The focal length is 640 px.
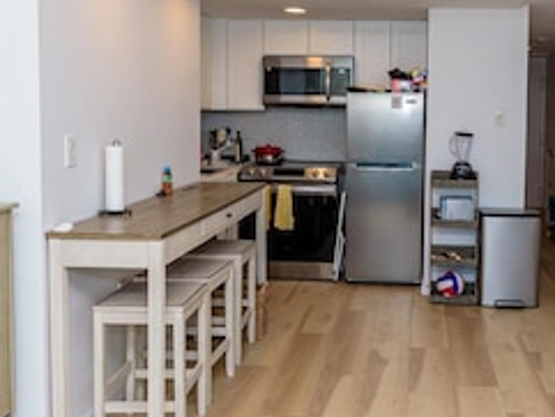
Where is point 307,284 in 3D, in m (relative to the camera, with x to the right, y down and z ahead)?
(0.27, 0.58, 5.20)

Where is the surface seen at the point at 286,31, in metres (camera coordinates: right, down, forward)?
(0.10, -1.51, 5.39)

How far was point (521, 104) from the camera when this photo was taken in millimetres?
4535

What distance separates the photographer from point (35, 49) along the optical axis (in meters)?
2.54

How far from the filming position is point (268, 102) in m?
5.46

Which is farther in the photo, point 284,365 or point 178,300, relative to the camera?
point 284,365

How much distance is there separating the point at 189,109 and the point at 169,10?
2.10 ft

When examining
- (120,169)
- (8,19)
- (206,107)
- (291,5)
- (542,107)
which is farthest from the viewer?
(542,107)

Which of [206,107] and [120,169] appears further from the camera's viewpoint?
[206,107]

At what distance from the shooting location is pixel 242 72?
556 cm

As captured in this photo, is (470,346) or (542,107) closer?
(470,346)

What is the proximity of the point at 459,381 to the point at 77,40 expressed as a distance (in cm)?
242

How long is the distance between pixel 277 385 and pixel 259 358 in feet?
1.27

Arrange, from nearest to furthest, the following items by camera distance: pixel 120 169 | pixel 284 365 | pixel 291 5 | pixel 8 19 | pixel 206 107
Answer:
pixel 8 19
pixel 120 169
pixel 284 365
pixel 291 5
pixel 206 107

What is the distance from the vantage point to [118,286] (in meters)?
3.16

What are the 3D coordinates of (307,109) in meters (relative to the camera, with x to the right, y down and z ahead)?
(0.30, -0.90, 5.75)

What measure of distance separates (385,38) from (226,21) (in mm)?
1364

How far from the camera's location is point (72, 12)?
2.73 m

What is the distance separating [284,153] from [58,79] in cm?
333

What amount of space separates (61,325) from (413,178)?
293 cm

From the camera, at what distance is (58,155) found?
2722 millimetres

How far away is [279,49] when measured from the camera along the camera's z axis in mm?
5440

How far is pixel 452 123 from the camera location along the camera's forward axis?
4696 millimetres
